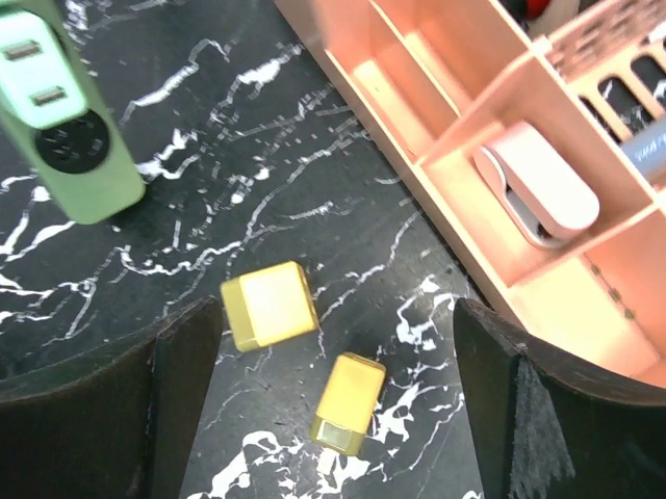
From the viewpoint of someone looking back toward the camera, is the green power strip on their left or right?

right

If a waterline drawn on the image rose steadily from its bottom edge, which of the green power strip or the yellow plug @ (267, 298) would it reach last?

the green power strip

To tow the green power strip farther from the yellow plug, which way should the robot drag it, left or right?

left

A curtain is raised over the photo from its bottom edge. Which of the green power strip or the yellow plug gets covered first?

the yellow plug

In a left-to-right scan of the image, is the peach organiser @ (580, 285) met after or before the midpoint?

after

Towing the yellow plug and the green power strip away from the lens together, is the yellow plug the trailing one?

no

